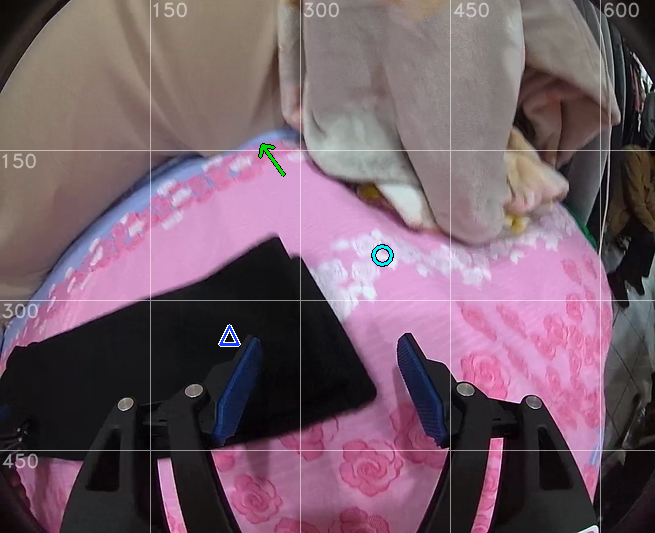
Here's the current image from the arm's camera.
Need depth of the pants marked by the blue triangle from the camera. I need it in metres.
0.148 m
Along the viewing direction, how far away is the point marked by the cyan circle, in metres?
0.189 m
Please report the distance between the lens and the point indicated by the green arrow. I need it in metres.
0.354 m
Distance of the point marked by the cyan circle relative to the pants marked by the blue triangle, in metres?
0.122 m
